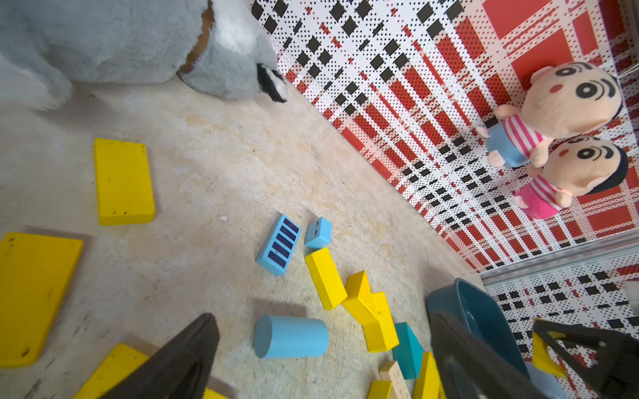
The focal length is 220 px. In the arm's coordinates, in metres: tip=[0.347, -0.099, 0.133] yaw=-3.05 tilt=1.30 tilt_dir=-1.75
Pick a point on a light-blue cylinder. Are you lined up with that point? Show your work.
Light-blue cylinder: pixel (287, 337)
Where the gripper would land if lowered straight down: (208, 359)
Gap right in the image ≈ 0.048 m
Gap up in the image ≈ 0.015 m
Image right, in the arm's axes = (cos(yaw), sin(yaw)) = (cos(-3.05), sin(-3.05)) = (-0.996, -0.091)
Image up, in the arm's axes = (-sin(yaw), cos(yaw)) = (0.091, -0.996)
Move = gap right × image right + gap up × image up = 0.048 × (-0.996, -0.091) + 0.015 × (0.091, -0.996) = (-0.046, -0.019) m
New position = tip + move = (0.347, -0.099) + (-0.046, -0.019) = (0.301, -0.118) m
Distance to move = √((-0.046)² + (-0.019)²) = 0.050 m
Lined up (within 0.02 m)? 0.050 ≥ 0.02, so no
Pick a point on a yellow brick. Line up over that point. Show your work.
Yellow brick: pixel (320, 263)
Where the gripper would land if lowered straight down: (208, 359)
Gap right in the image ≈ 0.094 m
Gap up in the image ≈ 0.094 m
Image right, in the arm's axes = (cos(yaw), sin(yaw)) = (cos(-3.05), sin(-3.05)) = (-0.996, -0.091)
Image up, in the arm's axes = (-sin(yaw), cos(yaw)) = (0.091, -0.996)
Move = gap right × image right + gap up × image up = 0.094 × (-0.996, -0.091) + 0.094 × (0.091, -0.996) = (-0.085, -0.102) m
New position = tip + move = (0.347, -0.099) + (-0.085, -0.102) = (0.262, -0.201) m
Distance to move = √((-0.085)² + (-0.102)²) = 0.133 m
Lined up before moving (within 0.02 m)? 0.133 ≥ 0.02, so no
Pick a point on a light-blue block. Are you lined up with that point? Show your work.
Light-blue block: pixel (274, 256)
Where the gripper would land if lowered straight down: (208, 359)
Gap right in the image ≈ 0.031 m
Gap up in the image ≈ 0.080 m
Image right, in the arm's axes = (cos(yaw), sin(yaw)) = (cos(-3.05), sin(-3.05)) = (-0.996, -0.091)
Image up, in the arm's axes = (-sin(yaw), cos(yaw)) = (0.091, -0.996)
Move = gap right × image right + gap up × image up = 0.031 × (-0.996, -0.091) + 0.080 × (0.091, -0.996) = (-0.024, -0.083) m
New position = tip + move = (0.347, -0.099) + (-0.024, -0.083) = (0.323, -0.182) m
Distance to move = √((-0.024)² + (-0.083)²) = 0.086 m
Lined up (within 0.02 m)? 0.086 ≥ 0.02, so no
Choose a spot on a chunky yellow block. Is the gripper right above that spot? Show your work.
Chunky yellow block: pixel (123, 176)
Where the gripper would land if lowered straight down: (208, 359)
Gap right in the image ≈ -0.102 m
Gap up in the image ≈ 0.096 m
Image right, in the arm's axes = (cos(yaw), sin(yaw)) = (cos(-3.05), sin(-3.05)) = (-0.996, -0.091)
Image up, in the arm's axes = (-sin(yaw), cos(yaw)) = (0.091, -0.996)
Move = gap right × image right + gap up × image up = -0.102 × (-0.996, -0.091) + 0.096 × (0.091, -0.996) = (0.110, -0.086) m
New position = tip + move = (0.347, -0.099) + (0.110, -0.086) = (0.457, -0.185) m
Distance to move = √(0.110² + (-0.086)²) = 0.140 m
Lined up (within 0.02 m)? 0.140 ≥ 0.02, so no
